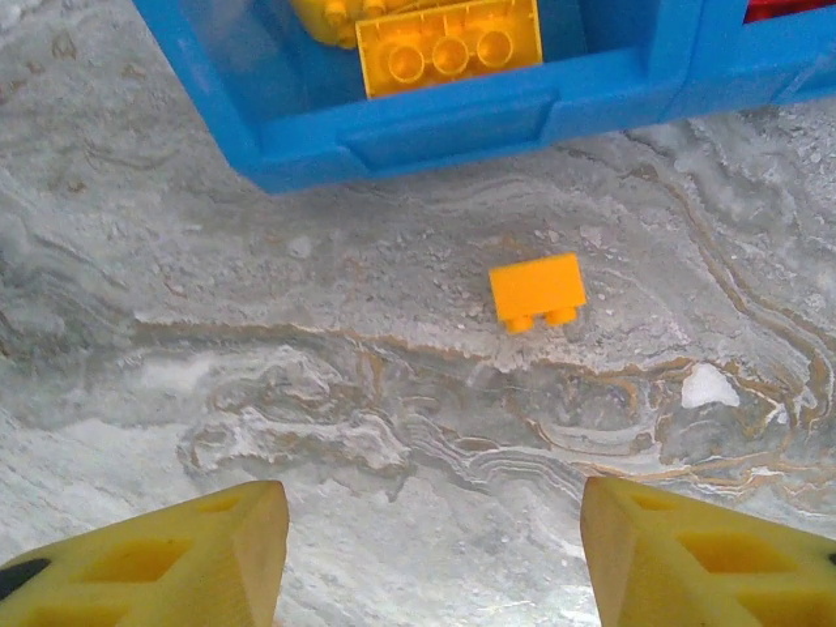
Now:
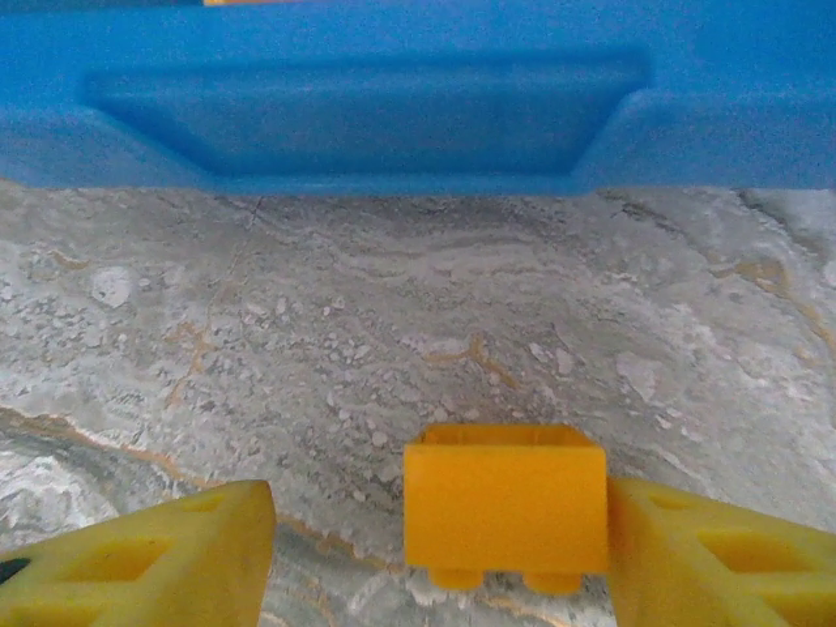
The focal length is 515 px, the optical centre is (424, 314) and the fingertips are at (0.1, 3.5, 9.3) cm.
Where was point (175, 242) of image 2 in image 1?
[331, 216]
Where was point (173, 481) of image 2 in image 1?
[358, 342]
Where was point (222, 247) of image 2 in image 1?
[359, 214]
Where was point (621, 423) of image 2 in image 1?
[587, 261]
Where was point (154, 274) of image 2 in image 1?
[324, 236]
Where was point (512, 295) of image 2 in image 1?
[520, 208]
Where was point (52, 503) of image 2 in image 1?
[292, 369]
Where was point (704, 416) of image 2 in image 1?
[628, 248]
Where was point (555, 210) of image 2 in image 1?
[534, 161]
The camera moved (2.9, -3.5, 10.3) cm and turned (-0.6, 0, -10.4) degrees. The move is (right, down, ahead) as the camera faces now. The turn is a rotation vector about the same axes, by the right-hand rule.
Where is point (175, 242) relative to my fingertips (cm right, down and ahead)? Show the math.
Same point in image 1: (331, 216)
Lens distortion: small
With the camera's turn undone = (331, 216) rotated by (0.6, 0, 10.4) degrees = (351, 195)
Disparity in x = 351 - 175 = 176 px
Pixels from centre = 351 - 424 = -73 px
Depth = (focal length * move right - pixels from centre * move ahead) / disparity = (515 * 2.9 - (-73) * 10.3) / 176 = (1493.5 - (-751.9)) / 176 = 2245.4 / 176 = 12.8 cm
Right of the camera = (x - centre x) * depth / focal length = (175 - 424) * 12.8 / 515 = -6.2 cm
Down from the camera = (y - centre y) * depth / focal length = (242 - 314) * 12.8 / 515 = -1.8 cm
From the fingertips = (right, down, depth) - fingertips = (-6.2, -1.8, 12.8) - (0.1, 3.5, 9.3) = (-6.3, -5.3, 3.5) cm
Between the fingers? no
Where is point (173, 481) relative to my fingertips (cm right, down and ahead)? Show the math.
Same point in image 1: (358, 342)
Lens distortion: small
With the camera's turn undone = (358, 342) rotated by (0.6, 0, 10.4) degrees = (355, 324)
Disparity in x = 355 - 173 = 182 px
Pixels from centre = 355 - 424 = -69 px
Depth = (focal length * move right - pixels from centre * move ahead) / disparity = (515 * 2.9 - (-69) * 10.3) / 182 = (1493.5 - (-710.7)) / 182 = 2204.2 / 182 = 12.1 cm
Right of the camera = (x - centre x) * depth / focal length = (173 - 424) * 12.1 / 515 = -5.9 cm
Down from the camera = (y - centre y) * depth / focal length = (481 - 314) * 12.1 / 515 = 3.9 cm
From the fingertips = (right, down, depth) - fingertips = (-5.9, 3.9, 12.1) - (0.1, 3.5, 9.3) = (-6.0, 0.4, 2.8) cm
Between the fingers? no
